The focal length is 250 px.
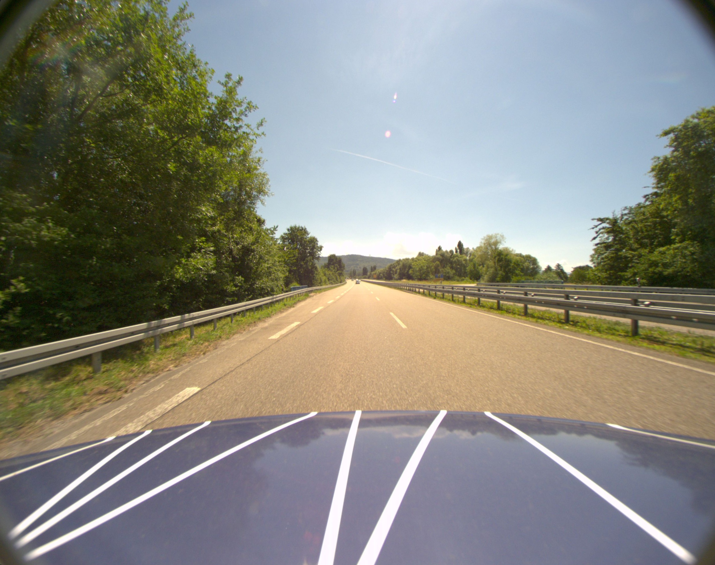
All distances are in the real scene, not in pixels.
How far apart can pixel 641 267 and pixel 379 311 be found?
22.2m

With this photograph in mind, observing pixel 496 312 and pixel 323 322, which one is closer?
pixel 323 322

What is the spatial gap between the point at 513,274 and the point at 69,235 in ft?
162

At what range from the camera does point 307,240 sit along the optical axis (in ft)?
144

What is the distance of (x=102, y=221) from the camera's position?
636 cm

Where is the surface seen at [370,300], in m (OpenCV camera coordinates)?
(0.97, 1.24, 20.82)

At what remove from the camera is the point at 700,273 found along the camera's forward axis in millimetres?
15551

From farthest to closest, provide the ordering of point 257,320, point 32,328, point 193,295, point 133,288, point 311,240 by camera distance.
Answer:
point 311,240
point 257,320
point 193,295
point 133,288
point 32,328

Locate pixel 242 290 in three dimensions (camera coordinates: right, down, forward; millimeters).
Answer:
(-5888, 276, 12639)

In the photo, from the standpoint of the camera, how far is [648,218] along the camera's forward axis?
2274 cm

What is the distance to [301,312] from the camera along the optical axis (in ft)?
46.7

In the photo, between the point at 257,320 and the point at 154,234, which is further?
the point at 257,320

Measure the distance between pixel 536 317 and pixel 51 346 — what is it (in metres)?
13.7

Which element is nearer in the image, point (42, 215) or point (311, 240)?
point (42, 215)

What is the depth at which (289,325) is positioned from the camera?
978 cm

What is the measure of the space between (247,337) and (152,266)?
3161 mm

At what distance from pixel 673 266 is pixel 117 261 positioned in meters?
30.8

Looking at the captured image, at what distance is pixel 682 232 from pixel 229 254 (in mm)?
29912

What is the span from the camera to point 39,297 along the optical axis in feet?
14.8

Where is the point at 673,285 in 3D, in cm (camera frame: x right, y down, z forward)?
(2224, 1, 1774)

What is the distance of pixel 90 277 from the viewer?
526 cm

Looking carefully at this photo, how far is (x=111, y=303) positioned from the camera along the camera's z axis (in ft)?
19.7

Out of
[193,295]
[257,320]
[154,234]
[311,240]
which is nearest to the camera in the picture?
[154,234]
